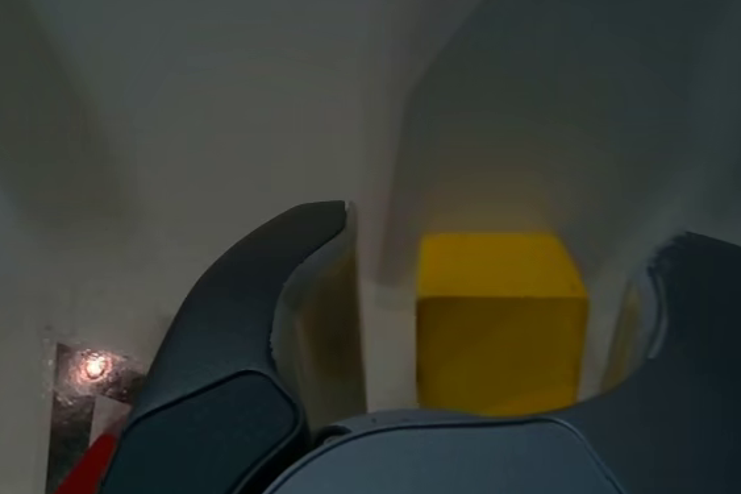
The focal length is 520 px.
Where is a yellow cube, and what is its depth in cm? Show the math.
Location: (500, 322)
Edge pixels: (416, 324), (586, 324)
Span in the image = 586 - 416 = 170 px
True span: about 4.0 cm
Distance from the camera = focal length * true span / span in the image = 520 * 4.0 / 170 = 12.2 cm
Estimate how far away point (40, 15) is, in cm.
14.6
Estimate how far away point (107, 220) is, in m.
0.172
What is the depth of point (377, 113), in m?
0.144
